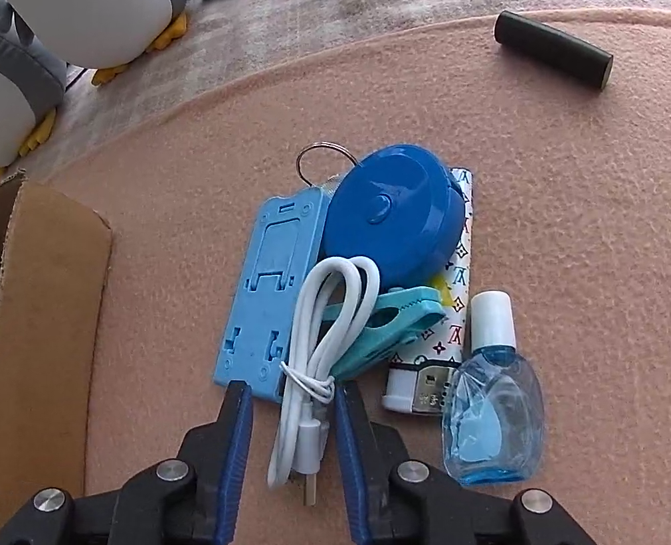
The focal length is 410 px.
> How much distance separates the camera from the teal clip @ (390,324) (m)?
0.113m
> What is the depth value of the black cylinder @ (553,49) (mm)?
132mm
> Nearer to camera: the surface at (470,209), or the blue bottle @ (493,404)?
The blue bottle @ (493,404)
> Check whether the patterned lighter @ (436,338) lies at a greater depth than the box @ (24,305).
No
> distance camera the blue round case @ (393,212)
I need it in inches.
4.8in
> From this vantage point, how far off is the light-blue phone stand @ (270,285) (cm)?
14.3cm
